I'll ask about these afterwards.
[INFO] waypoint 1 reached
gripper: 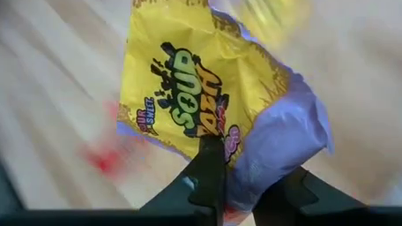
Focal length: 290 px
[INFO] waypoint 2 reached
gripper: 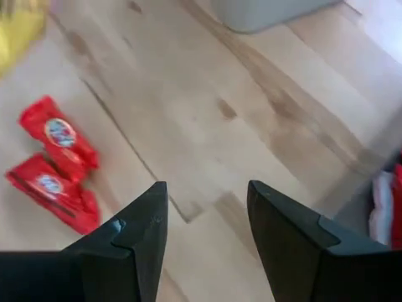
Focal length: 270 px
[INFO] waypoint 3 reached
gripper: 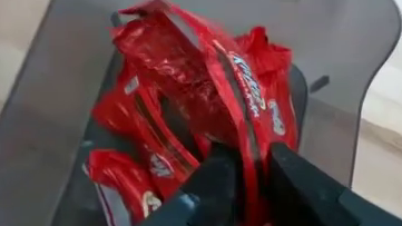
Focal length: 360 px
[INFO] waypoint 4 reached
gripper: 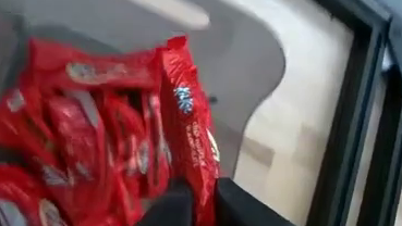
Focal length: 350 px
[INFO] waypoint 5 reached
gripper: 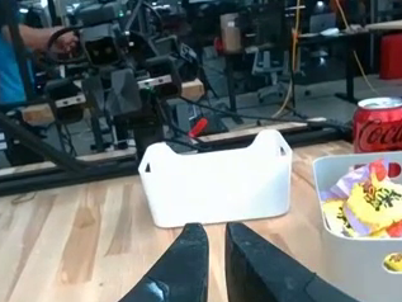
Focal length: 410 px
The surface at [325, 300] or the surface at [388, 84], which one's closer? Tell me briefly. The closer one is the surface at [325, 300].
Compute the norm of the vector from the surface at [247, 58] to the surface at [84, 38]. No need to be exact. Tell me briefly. Roughly 144 inches in a straight line.
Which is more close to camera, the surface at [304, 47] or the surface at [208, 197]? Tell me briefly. The surface at [208, 197] is closer to the camera.
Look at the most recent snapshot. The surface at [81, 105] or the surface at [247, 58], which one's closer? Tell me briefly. Should be the surface at [81, 105].
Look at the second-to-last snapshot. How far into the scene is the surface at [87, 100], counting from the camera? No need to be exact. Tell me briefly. The surface at [87, 100] sits about 7 inches away.
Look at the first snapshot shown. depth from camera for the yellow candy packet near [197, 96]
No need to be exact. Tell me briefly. Roughly 4 inches.
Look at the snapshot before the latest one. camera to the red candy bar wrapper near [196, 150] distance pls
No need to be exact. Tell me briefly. Depth: 4 inches.
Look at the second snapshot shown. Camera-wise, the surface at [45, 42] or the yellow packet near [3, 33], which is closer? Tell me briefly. The yellow packet near [3, 33] is closer.
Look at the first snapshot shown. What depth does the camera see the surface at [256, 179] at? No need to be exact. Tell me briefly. Depth: 3 inches.
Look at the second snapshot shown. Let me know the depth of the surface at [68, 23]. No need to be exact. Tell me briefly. Around 10 inches.
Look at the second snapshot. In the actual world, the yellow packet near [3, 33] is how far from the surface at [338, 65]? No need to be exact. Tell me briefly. It's about 9 inches.
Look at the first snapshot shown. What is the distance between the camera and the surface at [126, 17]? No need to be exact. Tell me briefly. It's 13 inches away.
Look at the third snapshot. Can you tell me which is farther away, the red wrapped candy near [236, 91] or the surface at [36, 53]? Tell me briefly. The surface at [36, 53], by depth.
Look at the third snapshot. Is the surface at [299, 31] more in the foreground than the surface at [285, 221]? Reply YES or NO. NO
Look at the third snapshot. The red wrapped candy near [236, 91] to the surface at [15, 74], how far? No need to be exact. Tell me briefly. About 6 inches.
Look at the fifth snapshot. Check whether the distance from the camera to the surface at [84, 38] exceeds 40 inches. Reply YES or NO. NO
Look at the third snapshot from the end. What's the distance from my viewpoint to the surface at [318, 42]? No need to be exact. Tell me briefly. 8 inches or so.
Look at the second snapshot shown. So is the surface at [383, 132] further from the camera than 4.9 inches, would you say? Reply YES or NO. YES
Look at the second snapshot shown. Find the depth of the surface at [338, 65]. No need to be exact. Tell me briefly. It's roughly 9 inches from the lens.
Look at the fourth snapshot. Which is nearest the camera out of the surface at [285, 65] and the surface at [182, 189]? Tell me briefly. The nearer one is the surface at [182, 189].
